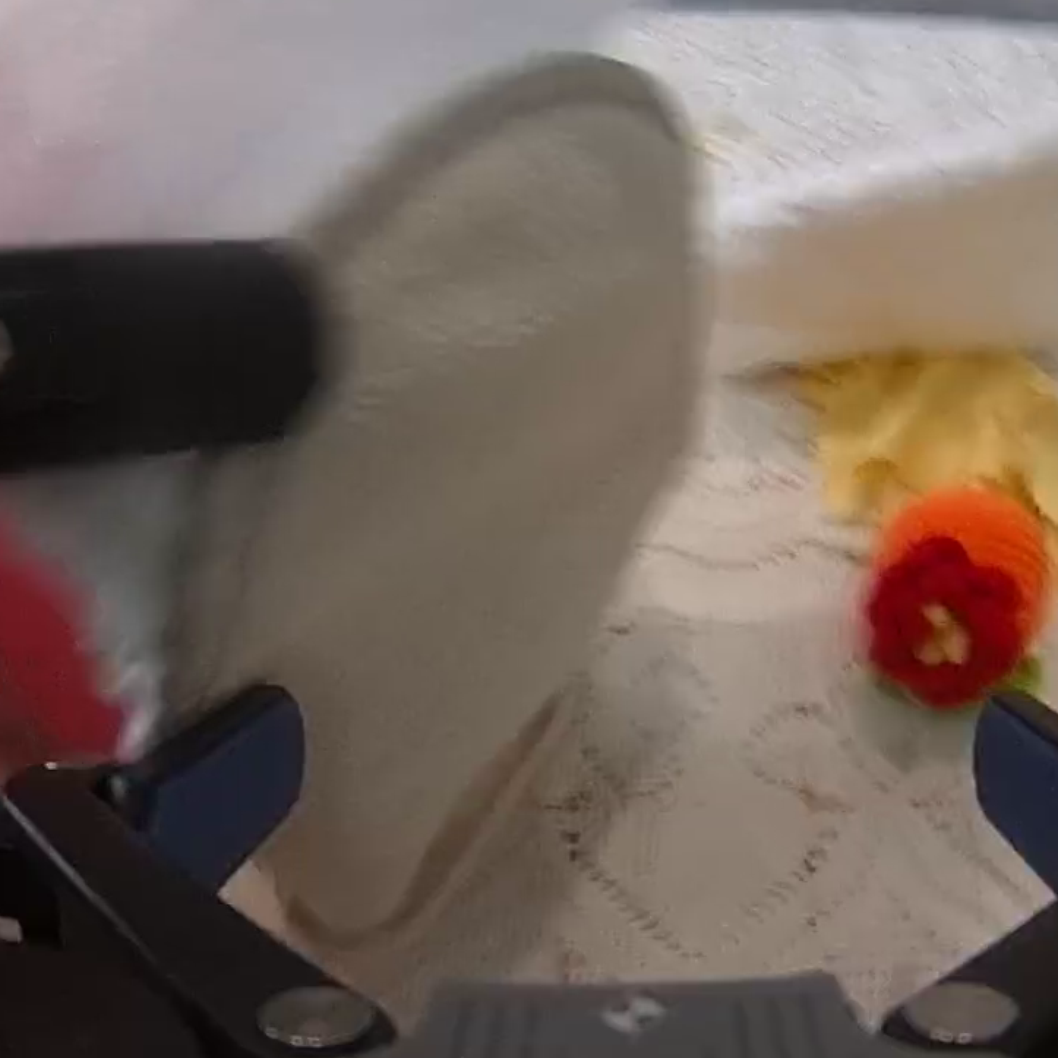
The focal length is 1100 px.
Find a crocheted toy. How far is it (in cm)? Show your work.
Position in the image: (963, 591)
Edge pixels: (878, 550), (1033, 637)
Apparent size = sqrt((1033 - 878)**2 + (637 - 550)**2) = 178 px
Real size ~ 3.7 cm
Distance from the camera = focal length * real size / apparent size = 1100 * 3.7 / 178 = 22.9 cm
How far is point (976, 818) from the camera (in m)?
0.215
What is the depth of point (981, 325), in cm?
29.9
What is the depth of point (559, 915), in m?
0.205
